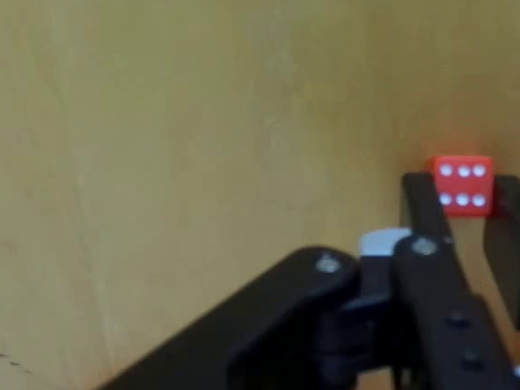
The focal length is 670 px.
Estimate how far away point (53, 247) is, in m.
0.194
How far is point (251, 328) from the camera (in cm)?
10.1
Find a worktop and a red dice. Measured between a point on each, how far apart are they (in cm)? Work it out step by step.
Worktop: at (205, 48), depth ~ 17.2 cm
Red dice: at (463, 185), depth ~ 17.1 cm
Gap in the image plane ~ 7.5 cm
Depth gap = 17.2 - 17.1 = 0.1 cm
Total distance = sqrt(gap in the image plane**2 + depth gap**2) = sqrt(7.5**2 + 0.1**2) = 7.5 cm
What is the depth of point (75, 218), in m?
0.191
